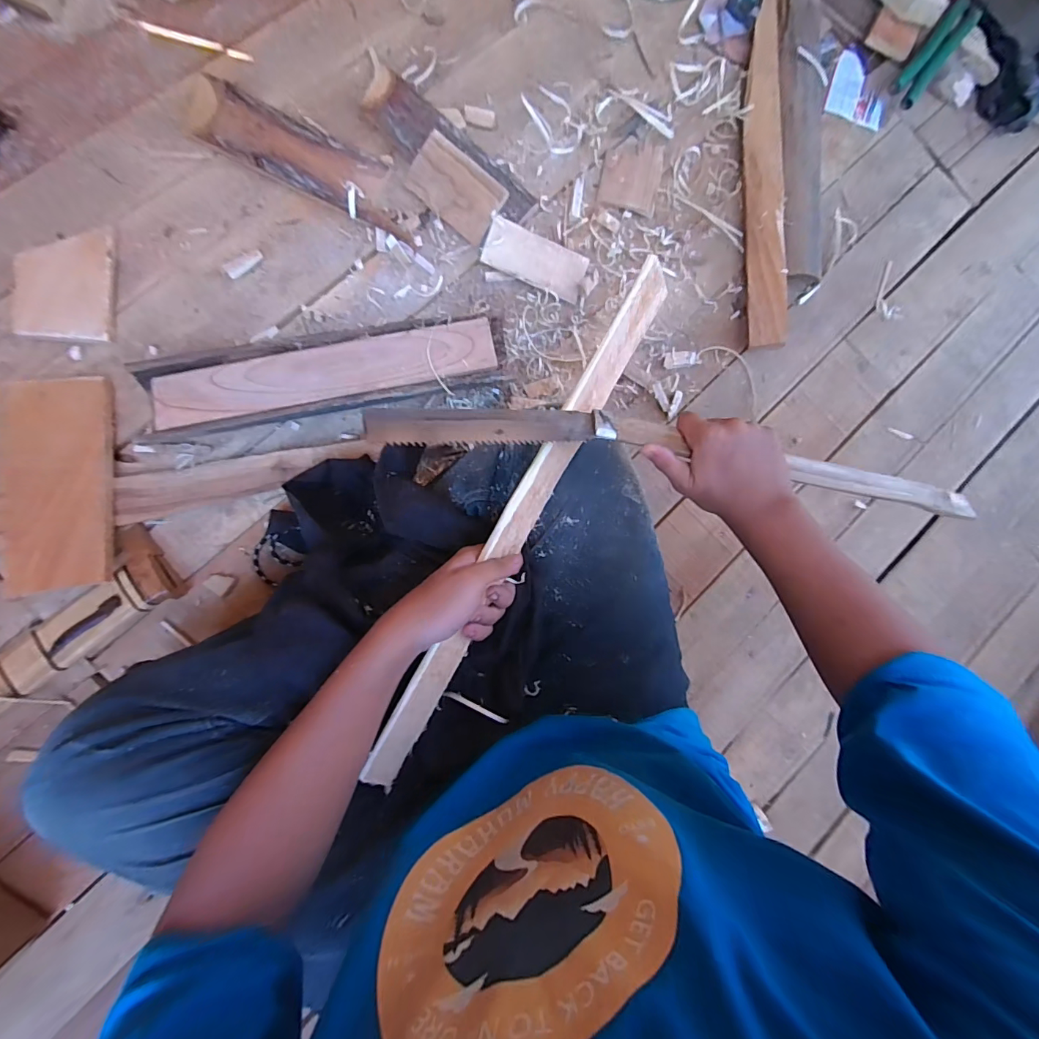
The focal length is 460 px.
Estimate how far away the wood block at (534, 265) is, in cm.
60.4
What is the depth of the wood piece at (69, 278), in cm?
52.3
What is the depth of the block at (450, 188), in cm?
58.6
